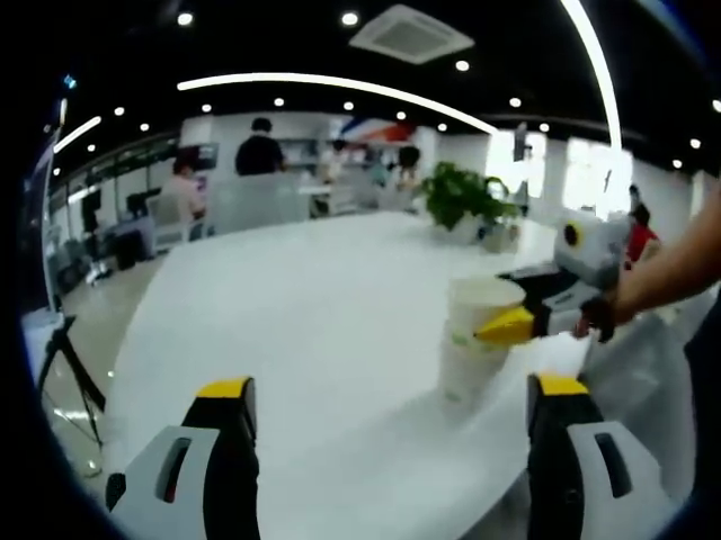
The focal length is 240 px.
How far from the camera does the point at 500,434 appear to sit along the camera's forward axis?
20.5cm

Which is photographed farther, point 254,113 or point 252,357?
point 254,113

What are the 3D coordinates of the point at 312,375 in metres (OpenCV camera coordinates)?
(-0.095, 0.129, 0.288)

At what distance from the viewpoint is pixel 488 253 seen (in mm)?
800

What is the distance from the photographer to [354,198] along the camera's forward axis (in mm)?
2759

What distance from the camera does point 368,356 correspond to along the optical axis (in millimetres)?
330

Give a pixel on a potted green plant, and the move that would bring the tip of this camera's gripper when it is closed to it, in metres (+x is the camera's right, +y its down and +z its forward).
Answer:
[462, 197], offset (0.262, -0.318, 0.623)

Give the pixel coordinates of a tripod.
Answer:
(71, 358)

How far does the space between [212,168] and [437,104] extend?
4.151 metres

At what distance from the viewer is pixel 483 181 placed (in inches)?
29.76

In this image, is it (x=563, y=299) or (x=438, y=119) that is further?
(x=438, y=119)

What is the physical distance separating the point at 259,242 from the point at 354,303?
56.1 cm

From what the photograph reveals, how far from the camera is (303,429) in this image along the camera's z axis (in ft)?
0.693

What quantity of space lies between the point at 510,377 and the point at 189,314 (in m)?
0.587

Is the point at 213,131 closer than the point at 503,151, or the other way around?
the point at 213,131

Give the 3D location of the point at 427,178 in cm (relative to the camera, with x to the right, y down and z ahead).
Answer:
(15.6, -36.3, 82.2)

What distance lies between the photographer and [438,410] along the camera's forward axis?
0.247 metres

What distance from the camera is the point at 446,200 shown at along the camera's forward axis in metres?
0.779

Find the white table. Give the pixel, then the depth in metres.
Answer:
(303,305), 0.441 metres

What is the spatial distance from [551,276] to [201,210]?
102.29 inches
